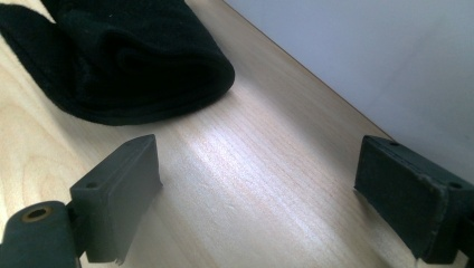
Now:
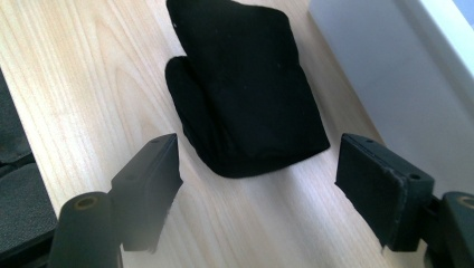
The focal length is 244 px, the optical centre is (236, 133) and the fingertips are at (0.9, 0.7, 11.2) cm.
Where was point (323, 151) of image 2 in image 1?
[233, 86]
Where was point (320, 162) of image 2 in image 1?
[236, 103]
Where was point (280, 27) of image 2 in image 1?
out of view
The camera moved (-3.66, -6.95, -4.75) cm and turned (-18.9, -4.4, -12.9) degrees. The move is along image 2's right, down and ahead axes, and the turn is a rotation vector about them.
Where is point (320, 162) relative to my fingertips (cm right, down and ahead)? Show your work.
In image 1: (236, 103)
Lens distortion: small
Without the rotation = (236, 103) rotated by (18.9, 4.4, 12.9) degrees = (273, 18)
Parallax in y = 18 - 162 = -144 px
Pixels from centre = 18 - 133 = -115 px
Depth = (focal length × move down - pixels from centre × move ahead) / parallax = (244 × (-6.95) - (-115) × (-4.75)) / (-144) = (-1695.8 - 546.25) / (-144) = -2242.05 / (-144) = 15.6 cm
Right of the camera = (x - centre x) × depth / focal length = (320 - 236) × 15.6 / 244 = 5.4 cm
Down from the camera = (y - centre y) × depth / focal length = (162 - 133) × 15.6 / 244 = 1.9 cm
From the fingertips = (right, down, depth) - fingertips = (5.4, 1.9, 15.6) - (0.9, 0.7, 11.2) = (4.5, 1.2, 4.4) cm
Would closing now pinch that exact spot? no
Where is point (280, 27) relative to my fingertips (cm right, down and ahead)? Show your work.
In image 1: out of view, so can't triangulate
Depth ≈ 14.2 cm
Right of the camera = (x - centre x) × depth / focal length = (280 - 236) × 14.2 / 244 = 2.6 cm
Down from the camera = (y - centre y) × depth / focal length = (27 - 133) × 14.2 / 244 = -6.2 cm
From the fingertips = (right, down, depth) - fingertips = (2.6, -6.2, 14.2) - (0.9, 0.7, 11.2) = (1.7, -6.9, 3.0) cm
Would closing now pinch that exact spot? no
